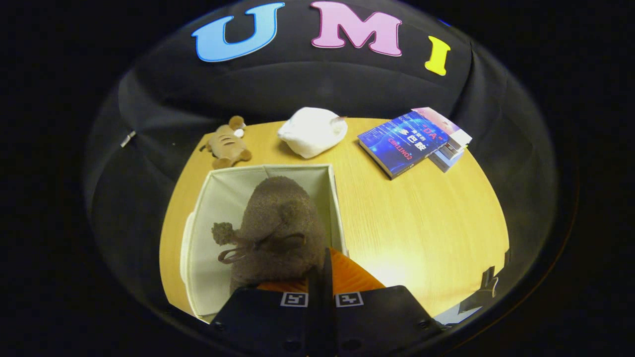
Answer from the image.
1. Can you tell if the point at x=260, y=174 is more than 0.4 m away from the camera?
no
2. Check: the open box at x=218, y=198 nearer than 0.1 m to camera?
no
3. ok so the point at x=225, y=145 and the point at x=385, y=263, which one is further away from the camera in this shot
point at x=225, y=145
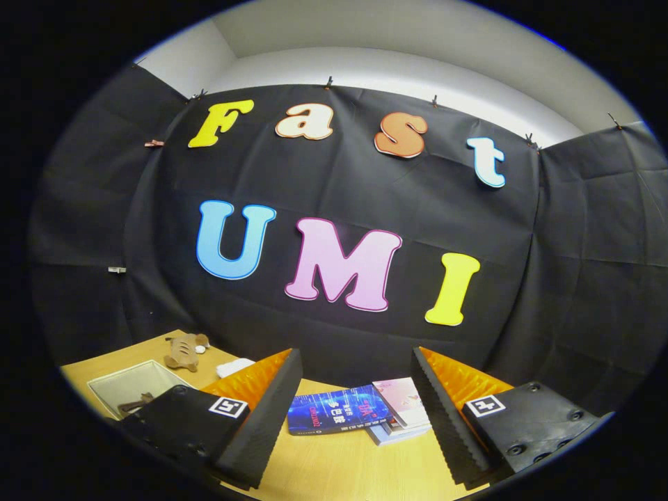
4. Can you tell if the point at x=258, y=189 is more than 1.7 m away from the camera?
no
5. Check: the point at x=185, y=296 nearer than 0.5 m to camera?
no
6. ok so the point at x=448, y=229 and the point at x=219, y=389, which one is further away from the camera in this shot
point at x=448, y=229
